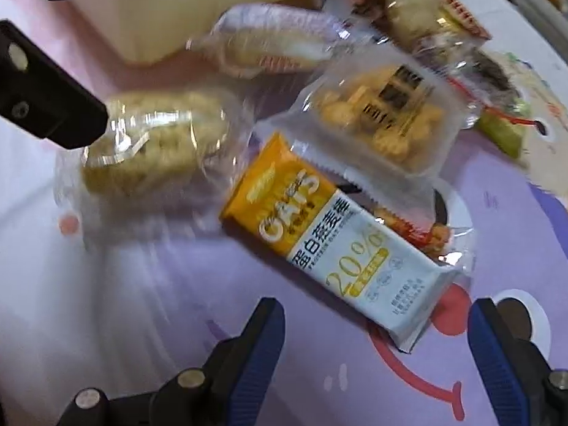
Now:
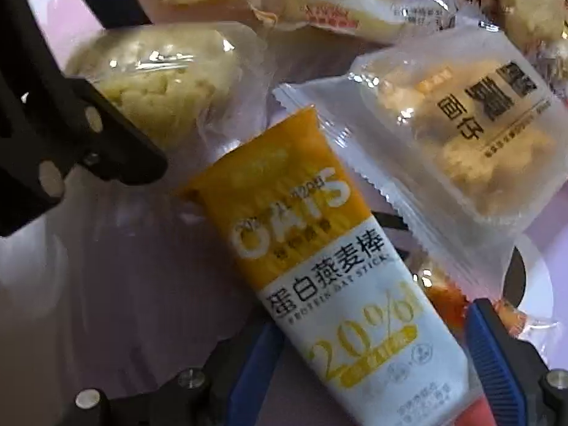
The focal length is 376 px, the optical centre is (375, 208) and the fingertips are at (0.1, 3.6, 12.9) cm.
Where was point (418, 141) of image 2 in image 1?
[355, 137]
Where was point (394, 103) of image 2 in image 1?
[335, 117]
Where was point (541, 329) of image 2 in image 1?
[461, 235]
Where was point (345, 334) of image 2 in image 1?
[344, 265]
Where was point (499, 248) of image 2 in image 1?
[425, 191]
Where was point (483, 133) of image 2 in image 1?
[396, 122]
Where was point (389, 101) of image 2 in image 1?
[331, 116]
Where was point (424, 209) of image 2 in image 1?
[371, 179]
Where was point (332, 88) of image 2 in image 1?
[290, 118]
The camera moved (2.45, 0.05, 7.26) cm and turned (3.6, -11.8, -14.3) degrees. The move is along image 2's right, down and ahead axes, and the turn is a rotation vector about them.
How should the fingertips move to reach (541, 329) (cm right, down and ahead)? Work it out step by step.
Same point in image 1: (461, 235)
Lens distortion: too large to triangulate
Depth ≈ 15.7 cm
Right of the camera ≈ 7.8 cm
Down from the camera ≈ 5.7 cm
Offset = (right, down, depth) - fingertips = (7.8, 5.7, 15.7) - (0.1, 3.6, 12.9) = (7.7, 2.1, 2.8) cm
Between the fingers? no
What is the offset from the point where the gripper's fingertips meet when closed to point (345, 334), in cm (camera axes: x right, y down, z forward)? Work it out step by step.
Same point in image 1: (344, 265)
Lens distortion: small
Corrected for the turn = (344, 265) rotated by (-3.6, 11.8, 14.3) degrees = (405, 289)
Parallax in x = 405 - 345 = 60 px
Pixels from centre = 405 - 375 = 30 px
Depth = (focal length * move right - pixels from centre * move ahead) / parallax = (376 * 2.45 - 30 * 7.26) / 60 = (921.2 - 217.8) / 60 = 703.4 / 60 = 11.7 cm
Right of the camera ≈ -1.0 cm
Down from the camera ≈ 4.1 cm
Offset = (right, down, depth) - fingertips = (-1.0, 4.1, 11.7) - (0.1, 3.6, 12.9) = (-1.1, 0.5, -1.2) cm
Between the fingers? yes
